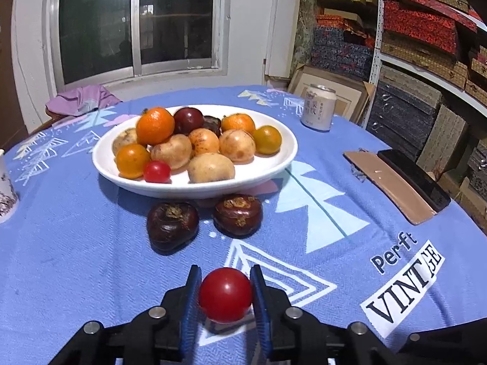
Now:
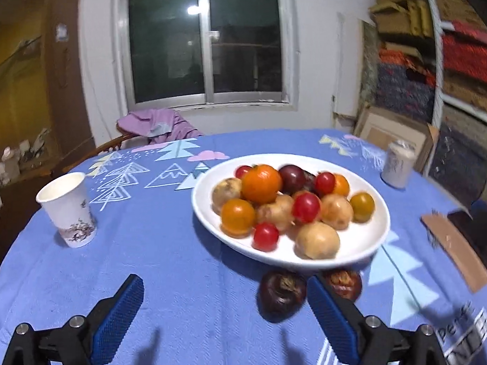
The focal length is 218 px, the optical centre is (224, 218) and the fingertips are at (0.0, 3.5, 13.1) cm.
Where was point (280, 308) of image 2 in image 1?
[165, 236]
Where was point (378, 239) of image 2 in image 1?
[281, 163]
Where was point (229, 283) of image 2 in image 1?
[123, 223]
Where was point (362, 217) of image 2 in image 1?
[268, 150]
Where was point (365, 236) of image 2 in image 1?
[269, 165]
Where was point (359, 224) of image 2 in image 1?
[266, 157]
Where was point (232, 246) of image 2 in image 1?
[125, 187]
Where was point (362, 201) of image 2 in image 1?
[265, 133]
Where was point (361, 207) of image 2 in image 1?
[264, 140]
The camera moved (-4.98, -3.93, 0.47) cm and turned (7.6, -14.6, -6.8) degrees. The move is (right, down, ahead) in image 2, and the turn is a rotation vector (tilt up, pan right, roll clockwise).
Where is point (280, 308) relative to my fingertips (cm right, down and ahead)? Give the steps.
In image 1: (165, 236)
Lens distortion: too large to triangulate
Depth ≈ 15.5 cm
Right of the camera ≈ 4.3 cm
Down from the camera ≈ 7.0 cm
Offset = (right, down, depth) − fingertips = (4.3, 7.0, 15.5) − (0.0, 3.5, 13.1) = (4.3, 3.5, 2.4) cm
Between the fingers? no
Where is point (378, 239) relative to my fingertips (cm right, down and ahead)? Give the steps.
In image 1: (281, 163)
Lens distortion: too large to triangulate
Depth ≈ 18.6 cm
Right of the camera ≈ 16.1 cm
Down from the camera ≈ 2.2 cm
Offset = (right, down, depth) − fingertips = (16.1, 2.2, 18.6) − (0.0, 3.5, 13.1) = (16.1, -1.3, 5.5) cm
Between the fingers? no
